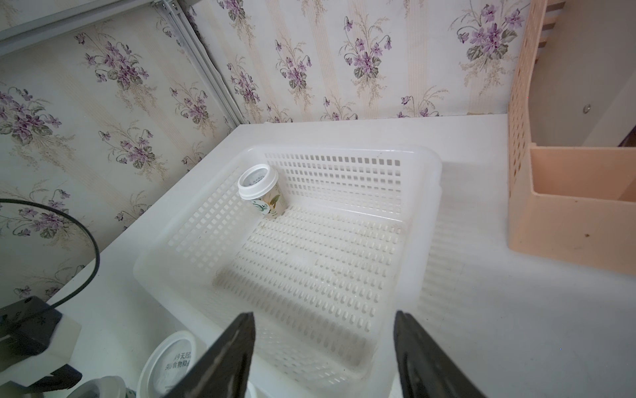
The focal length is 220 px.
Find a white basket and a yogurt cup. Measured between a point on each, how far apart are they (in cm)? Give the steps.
White basket: pixel (323, 268), depth ≈ 32.2 cm
Yogurt cup: pixel (259, 189), depth ≈ 37.3 cm
Difference in the image plane ≈ 15.1 cm
Depth difference = 37.3 - 32.2 = 5.1 cm
Distance = sqrt(difference in the image plane^2 + depth difference^2) = sqrt(15.1^2 + 5.1^2) = 15.9 cm
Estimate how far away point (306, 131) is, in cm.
63.2
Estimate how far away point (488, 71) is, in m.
0.43
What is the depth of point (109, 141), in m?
0.58
